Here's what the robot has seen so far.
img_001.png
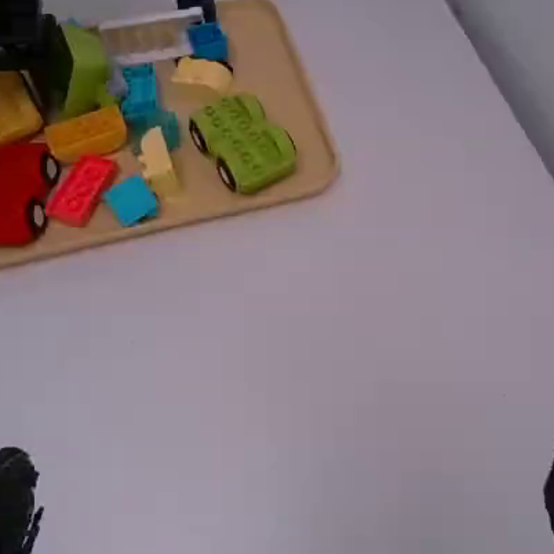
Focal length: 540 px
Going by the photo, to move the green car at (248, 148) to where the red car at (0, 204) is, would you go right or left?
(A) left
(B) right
(A) left
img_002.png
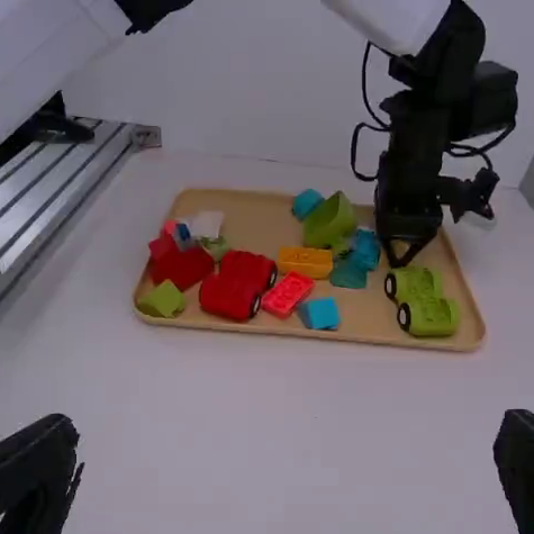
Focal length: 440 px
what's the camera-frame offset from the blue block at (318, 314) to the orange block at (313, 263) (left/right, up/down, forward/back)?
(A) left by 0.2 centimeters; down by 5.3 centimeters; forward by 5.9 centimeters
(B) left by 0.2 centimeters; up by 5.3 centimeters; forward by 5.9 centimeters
(B) left by 0.2 centimeters; up by 5.3 centimeters; forward by 5.9 centimeters
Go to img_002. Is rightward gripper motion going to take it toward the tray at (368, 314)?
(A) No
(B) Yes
(B) Yes
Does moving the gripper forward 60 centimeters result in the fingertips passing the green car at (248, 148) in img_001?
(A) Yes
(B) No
(A) Yes
